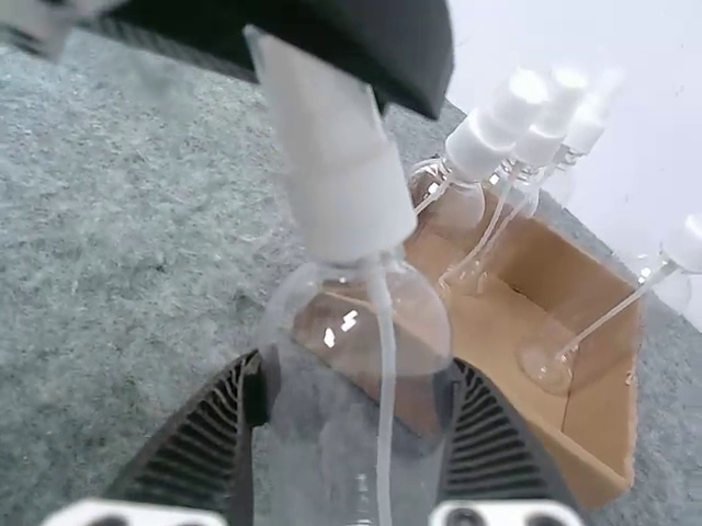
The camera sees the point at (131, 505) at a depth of 7.6 cm.
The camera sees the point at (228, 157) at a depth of 30.8 cm.
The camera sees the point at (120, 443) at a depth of 18.5 cm.
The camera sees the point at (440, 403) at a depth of 11.8 cm.
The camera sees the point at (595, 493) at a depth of 20.2 cm.
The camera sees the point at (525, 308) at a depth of 32.8 cm.
